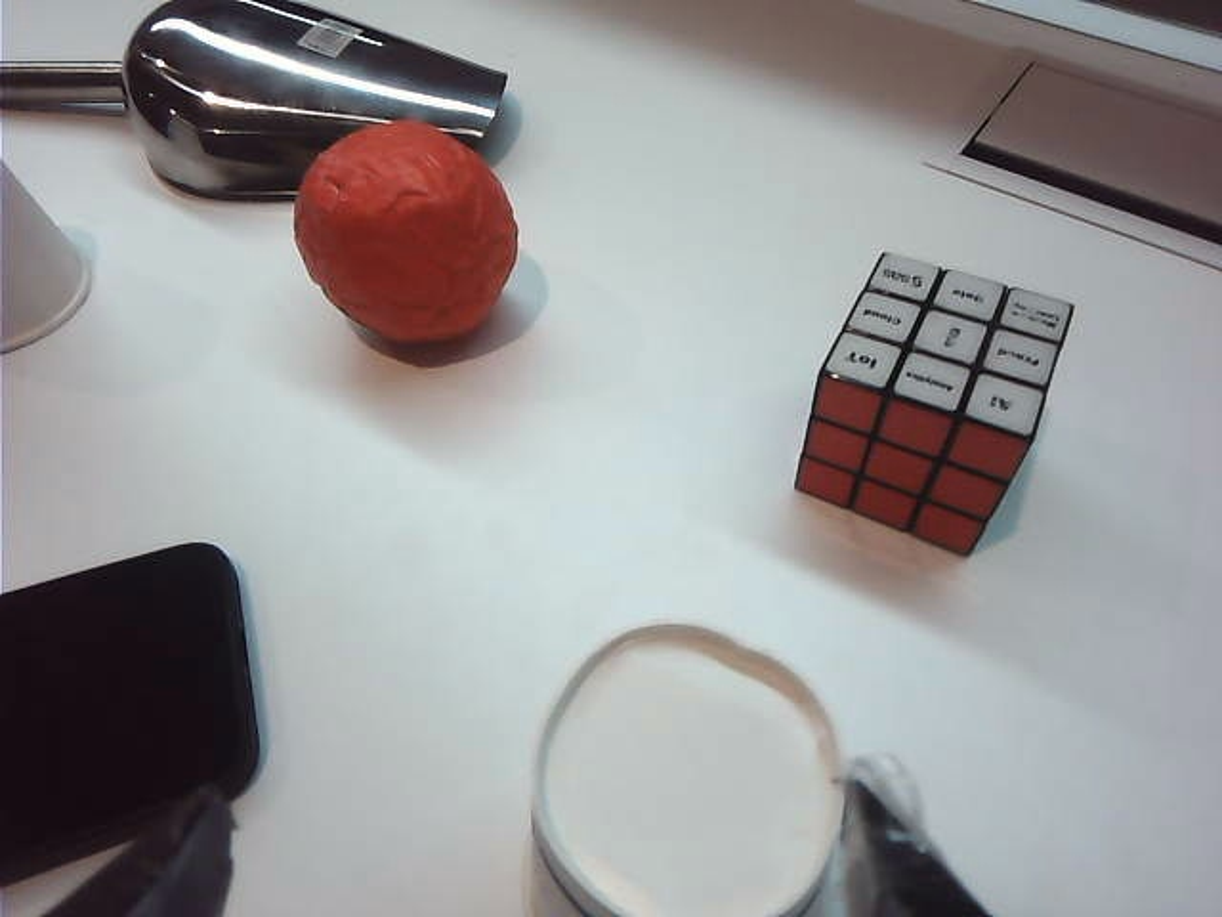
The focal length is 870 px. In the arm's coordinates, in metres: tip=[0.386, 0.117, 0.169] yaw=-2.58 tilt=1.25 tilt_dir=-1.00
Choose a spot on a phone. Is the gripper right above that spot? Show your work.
Phone: at (125, 663)
Spot straight below the gripper: (568, 909)
Offset right in the image ≈ -0.132 m
Offset up in the image ≈ 0.074 m
Image right, in the arm's axes = (cos(yaw), sin(yaw)) = (cos(-2.58), sin(-2.58)) = (-0.846, -0.533)
Image up, in the arm's axes = (-sin(yaw), cos(yaw)) = (0.533, -0.846)
Move = offset right × image right + offset up × image up = -0.132 × (-0.846, -0.533) + 0.074 × (0.533, -0.846) = (0.151, 0.008) m
Goal = tip + move = (0.386, 0.117) + (0.151, 0.008) = (0.537, 0.125) m
Distance to move = √(0.151² + 0.008²) = 0.151 m
Lined up (within 0.02 m)? 0.151 ≥ 0.02, so no
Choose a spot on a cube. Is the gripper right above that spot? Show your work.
Cube: at (936, 373)
Spot straight below the gripper: (568, 909)
Offset right in the image ≈ 0.091 m
Offset up in the image ≈ 0.139 m
Image right, in the arm's axes = (cos(yaw), sin(yaw)) = (cos(-2.58), sin(-2.58)) = (-0.846, -0.533)
Image up, in the arm's axes = (-sin(yaw), cos(yaw)) = (0.533, -0.846)
Move = offset right × image right + offset up × image up = 0.091 × (-0.846, -0.533) + 0.139 × (0.533, -0.846) = (-0.003, -0.166) m
Goal = tip + move = (0.386, 0.117) + (-0.003, -0.166) = (0.383, -0.049) m
Distance to move = √((-0.003)² + (-0.166)²) = 0.166 m
Lined up (within 0.02 m)? 0.166 ≥ 0.02, so no
